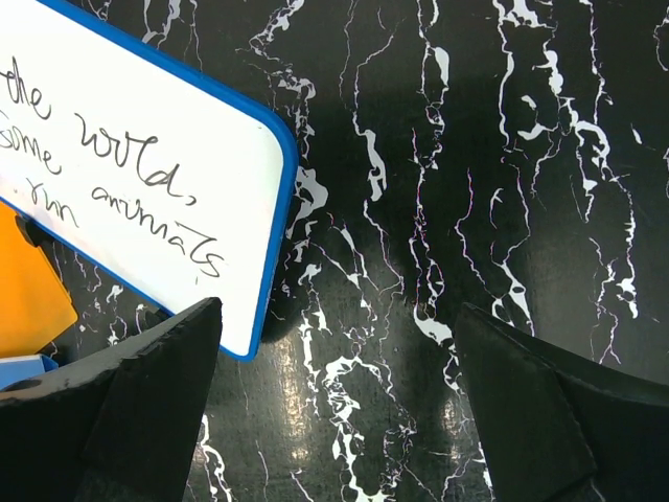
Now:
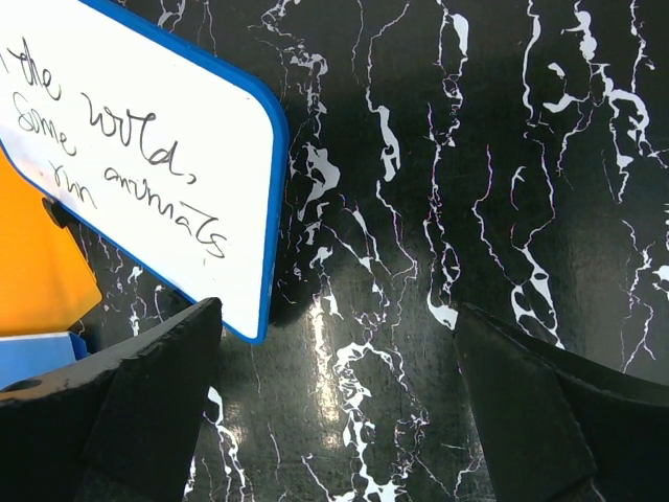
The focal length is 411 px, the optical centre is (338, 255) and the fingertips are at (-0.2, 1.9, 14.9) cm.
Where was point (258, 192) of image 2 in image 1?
[261, 214]
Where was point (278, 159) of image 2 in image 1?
[287, 183]
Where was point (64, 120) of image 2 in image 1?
[50, 139]
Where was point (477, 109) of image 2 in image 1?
[457, 135]
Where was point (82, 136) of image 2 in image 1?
[69, 155]
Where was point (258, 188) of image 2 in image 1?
[261, 210]
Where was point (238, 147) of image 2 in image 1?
[244, 171]
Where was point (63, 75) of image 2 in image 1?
[55, 96]
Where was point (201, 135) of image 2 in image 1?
[202, 157]
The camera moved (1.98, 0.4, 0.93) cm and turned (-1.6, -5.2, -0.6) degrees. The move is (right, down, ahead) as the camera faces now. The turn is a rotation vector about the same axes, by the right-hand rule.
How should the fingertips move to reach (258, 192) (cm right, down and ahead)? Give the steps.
Match in image 1: (261, 214)
Lens distortion: small
Without the rotation = (261, 214) rotated by (1.6, 5.2, 0.6) degrees = (299, 202)
Parallax in x = 299 - 258 = 41 px
Pixels from centre = 299 - 338 = -39 px
Depth = (focal length * move right - pixels from centre * move ahead) / parallax = (411 * 1.98 - (-39) * 0.93) / 41 = (813.78 - (-36.27)) / 41 = 850.05 / 41 = 20.7 cm
Right of the camera = (x - centre x) * depth / focal length = (258 - 338) * 20.7 / 411 = -4.0 cm
Down from the camera = (y - centre y) * depth / focal length = (192 - 255) * 20.7 / 411 = -3.2 cm
From the fingertips = (right, down, depth) - fingertips = (-4.0, -3.2, 20.7) - (-0.2, 1.9, 14.9) = (-3.8, -5.1, 5.8) cm
If I closed now, would that point be between the fingertips? no
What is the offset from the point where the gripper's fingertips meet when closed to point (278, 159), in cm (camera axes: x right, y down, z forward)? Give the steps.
Match in image 1: (287, 183)
Lens distortion: small
Without the rotation = (287, 183) rotated by (1.6, 5.2, 0.6) degrees = (325, 171)
Parallax in x = 325 - 278 = 47 px
Pixels from centre = 325 - 338 = -13 px
Depth = (focal length * move right - pixels from centre * move ahead) / parallax = (411 * 1.98 - (-13) * 0.93) / 47 = (813.78 - (-12.09)) / 47 = 825.87 / 47 = 17.6 cm
Right of the camera = (x - centre x) * depth / focal length = (278 - 338) * 17.6 / 411 = -2.6 cm
Down from the camera = (y - centre y) * depth / focal length = (159 - 255) * 17.6 / 411 = -4.1 cm
From the fingertips = (right, down, depth) - fingertips = (-2.6, -4.1, 17.6) - (-0.2, 1.9, 14.9) = (-2.4, -6.0, 2.7) cm
If I closed now, would that point be between the fingertips? no
